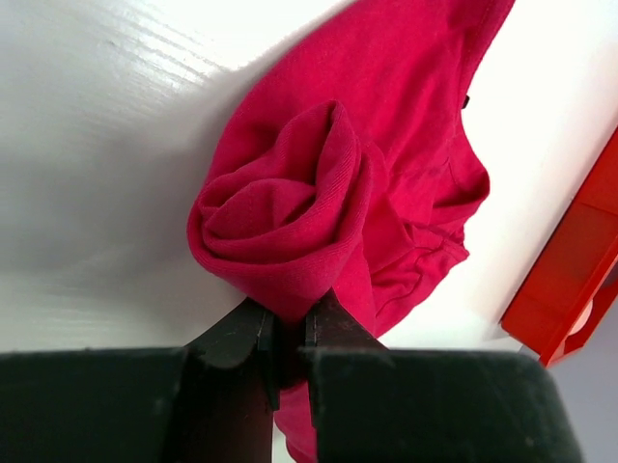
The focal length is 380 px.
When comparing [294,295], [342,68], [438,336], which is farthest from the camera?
[438,336]

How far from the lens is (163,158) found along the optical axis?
0.139m

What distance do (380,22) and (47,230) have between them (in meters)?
0.154

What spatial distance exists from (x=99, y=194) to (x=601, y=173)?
0.567 metres

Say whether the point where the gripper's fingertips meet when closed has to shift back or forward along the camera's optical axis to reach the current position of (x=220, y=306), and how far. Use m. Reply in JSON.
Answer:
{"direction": "forward", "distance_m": 0.041}

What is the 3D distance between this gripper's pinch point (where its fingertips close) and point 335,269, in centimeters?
4.2

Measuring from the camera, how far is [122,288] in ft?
0.501

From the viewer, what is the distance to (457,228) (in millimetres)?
286

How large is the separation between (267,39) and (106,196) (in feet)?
0.273

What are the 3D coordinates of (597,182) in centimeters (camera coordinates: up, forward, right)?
(6.9, 47.9, 36.6)

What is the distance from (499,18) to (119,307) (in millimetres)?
229

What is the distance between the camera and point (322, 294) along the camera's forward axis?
108mm

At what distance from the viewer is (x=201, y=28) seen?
0.127 meters

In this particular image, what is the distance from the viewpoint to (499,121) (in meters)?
0.282

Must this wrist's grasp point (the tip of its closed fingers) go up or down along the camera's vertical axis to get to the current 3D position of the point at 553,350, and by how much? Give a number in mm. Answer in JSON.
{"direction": "down", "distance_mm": 129}

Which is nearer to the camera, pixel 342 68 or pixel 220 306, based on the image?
pixel 342 68

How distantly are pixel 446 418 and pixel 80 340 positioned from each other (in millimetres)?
162

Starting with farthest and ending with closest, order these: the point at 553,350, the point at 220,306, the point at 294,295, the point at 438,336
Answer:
the point at 553,350, the point at 438,336, the point at 220,306, the point at 294,295

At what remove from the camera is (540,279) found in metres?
0.507

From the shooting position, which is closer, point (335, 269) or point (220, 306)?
point (335, 269)

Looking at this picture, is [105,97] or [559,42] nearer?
[105,97]

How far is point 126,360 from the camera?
3.3cm

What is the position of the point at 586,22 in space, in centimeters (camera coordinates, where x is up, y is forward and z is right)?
(17.0, 29.7, 21.8)

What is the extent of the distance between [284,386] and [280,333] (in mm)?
17

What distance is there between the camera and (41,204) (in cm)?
12.1

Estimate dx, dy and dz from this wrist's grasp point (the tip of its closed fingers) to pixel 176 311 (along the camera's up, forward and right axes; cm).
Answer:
(-1.8, 2.5, -5.7)

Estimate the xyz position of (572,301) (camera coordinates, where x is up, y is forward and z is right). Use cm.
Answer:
(-8.1, 47.1, 32.8)
